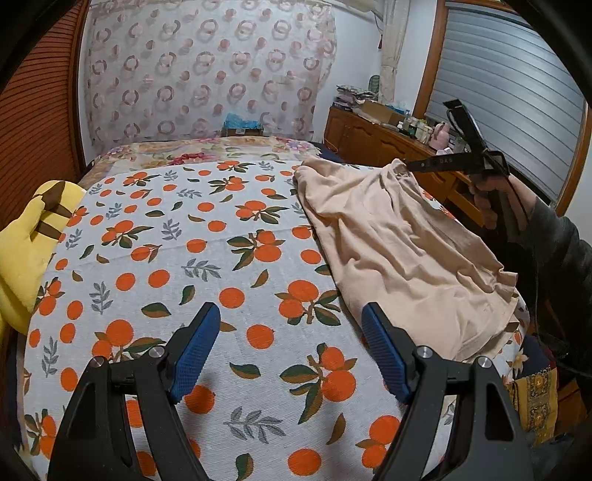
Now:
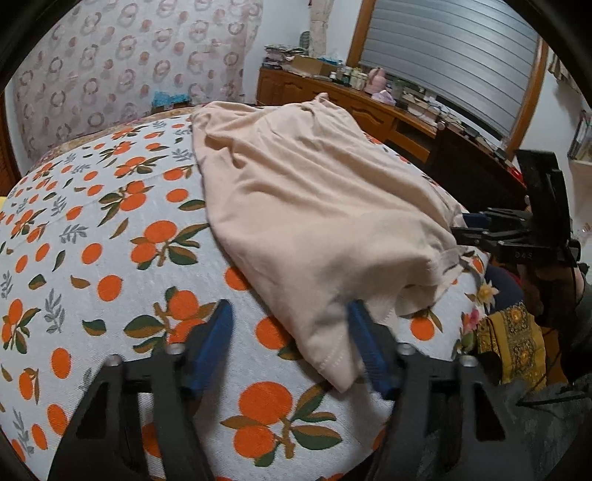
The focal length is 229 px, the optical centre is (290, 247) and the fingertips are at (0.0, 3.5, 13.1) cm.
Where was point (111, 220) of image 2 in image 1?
[247, 267]
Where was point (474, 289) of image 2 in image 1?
[512, 357]
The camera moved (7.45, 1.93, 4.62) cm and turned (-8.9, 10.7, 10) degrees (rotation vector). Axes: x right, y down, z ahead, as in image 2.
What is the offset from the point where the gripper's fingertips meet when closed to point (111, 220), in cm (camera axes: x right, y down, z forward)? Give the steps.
In image 1: (247, 267)
Lens distortion: too large to triangulate
Estimated depth ≈ 14.4 cm
Right of the camera ≈ -14.8 cm
Down from the camera ≈ -2.2 cm
From the fingertips = (right, down, depth) − fingertips = (-14.8, -2.2, 14.4) − (0.0, 3.5, 13.1) = (-14.8, -5.7, 1.3) cm
Would closing now pinch that exact spot? no
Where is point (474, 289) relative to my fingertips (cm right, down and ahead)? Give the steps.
In image 1: (512, 357)
Lens distortion: too large to triangulate
Estimated depth ≈ 17.2 cm
Right of the camera ≈ 18.5 cm
Down from the camera ≈ 4.2 cm
From the fingertips = (right, down, depth) − fingertips = (18.5, 4.2, 17.2) − (0.0, 3.5, 13.1) = (18.5, 0.7, 4.1) cm
Would closing now pinch that exact spot? no
